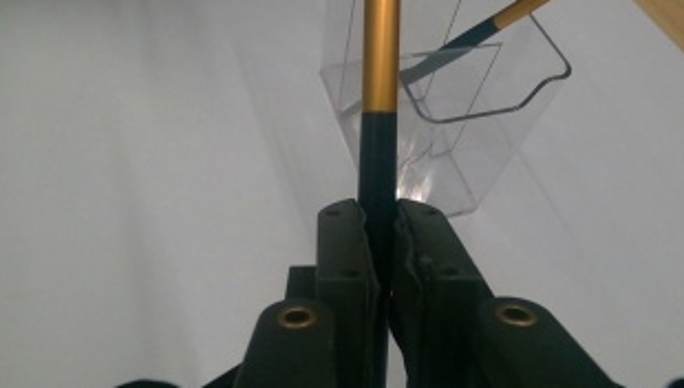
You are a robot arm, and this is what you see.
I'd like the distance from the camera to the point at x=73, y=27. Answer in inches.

12.3

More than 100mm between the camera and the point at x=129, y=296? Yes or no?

yes

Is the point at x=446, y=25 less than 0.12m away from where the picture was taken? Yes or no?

no

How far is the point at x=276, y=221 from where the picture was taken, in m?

0.253

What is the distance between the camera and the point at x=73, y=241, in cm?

23.2

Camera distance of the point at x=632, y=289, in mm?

257

